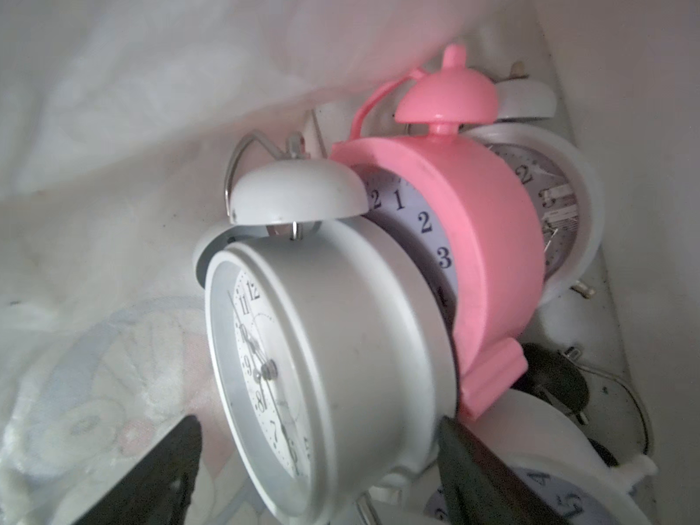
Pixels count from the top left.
**Question:** A caption banner slides in from one edge of the photo. From which edge, top or bottom, must it come to cover the pink alarm clock near [486, 237] before the white twin-bell alarm clock near [329, 340]?
**Answer:** Top.

**Question:** Is it false that the pink alarm clock near [486, 237] sits left of the photo's centre?
**Answer:** Yes.

**Question:** Scanning this photo from bottom to top, which do you reach first, the white twin-bell alarm clock near [329, 340] or the pink alarm clock near [486, 237]?
**Answer:** The white twin-bell alarm clock.

**Question:** If the white twin-bell alarm clock near [329, 340] and the pink alarm clock near [486, 237] exchange spots in this image, where does the pink alarm clock near [486, 237] sit relative to the white twin-bell alarm clock near [329, 340], left or right?
**Answer:** Left.

